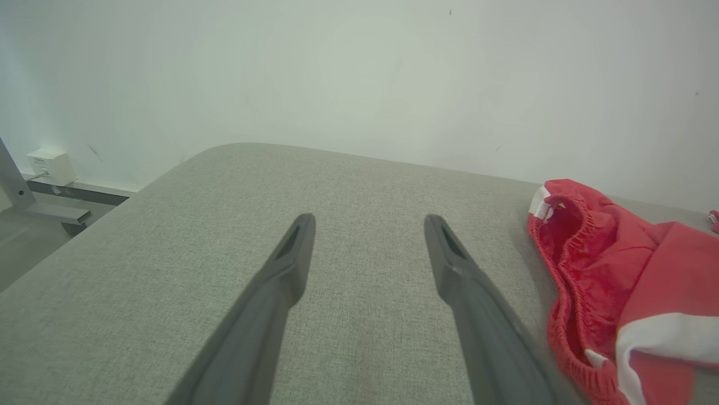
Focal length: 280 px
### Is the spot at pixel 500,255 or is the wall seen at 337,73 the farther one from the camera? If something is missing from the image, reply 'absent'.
wall seen at 337,73

